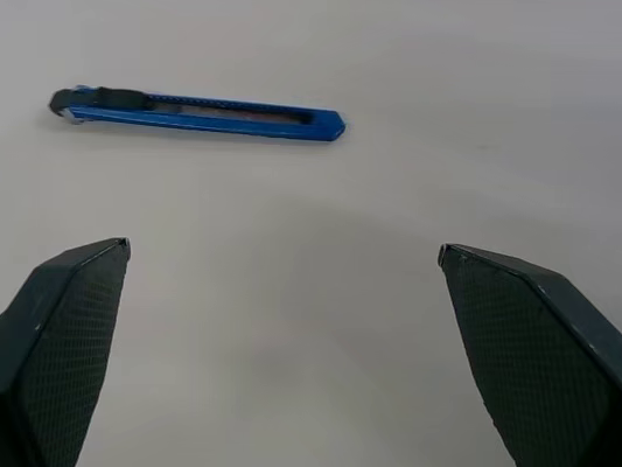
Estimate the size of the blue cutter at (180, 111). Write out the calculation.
Physical size ≈ 12.1 cm
Opposite edges: (49, 102), (345, 124)
Size in pixels = sqrt((345 - 49)^2 + (124 - 102)^2) = 297 px
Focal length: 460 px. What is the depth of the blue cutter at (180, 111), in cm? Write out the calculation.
Depth = focal length * physical size / size in pixels = 460 * 12.1 / 297 = 18.7 cm
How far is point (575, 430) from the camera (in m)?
0.061
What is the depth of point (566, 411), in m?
0.063
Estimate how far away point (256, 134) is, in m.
0.180
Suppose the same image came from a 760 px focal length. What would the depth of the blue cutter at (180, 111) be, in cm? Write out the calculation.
Depth = focal length * physical size / size in pixels = 760 * 12.1 / 297 = 31.0 cm
